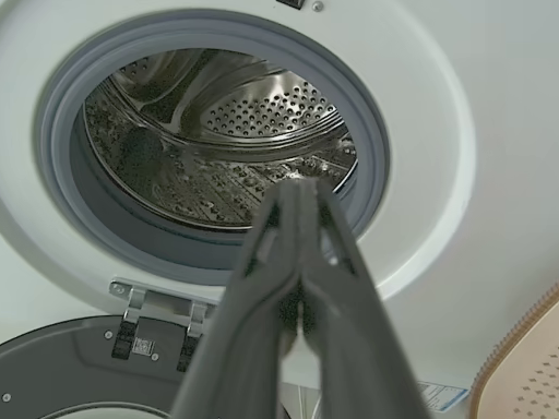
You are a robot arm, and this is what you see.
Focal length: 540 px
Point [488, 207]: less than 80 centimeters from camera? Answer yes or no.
yes
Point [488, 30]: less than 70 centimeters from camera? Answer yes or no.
yes
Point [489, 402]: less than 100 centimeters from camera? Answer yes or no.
yes
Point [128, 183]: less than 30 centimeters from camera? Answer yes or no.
no
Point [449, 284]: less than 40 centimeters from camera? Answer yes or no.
no
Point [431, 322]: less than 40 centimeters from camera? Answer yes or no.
no
